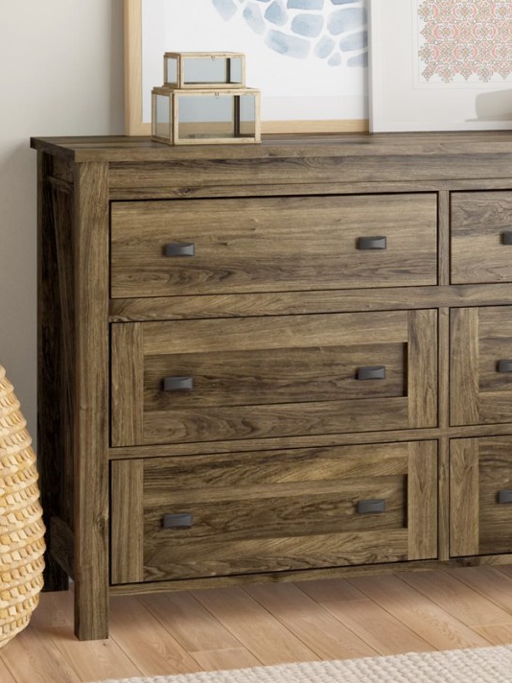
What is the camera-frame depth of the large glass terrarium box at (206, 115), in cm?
285.5
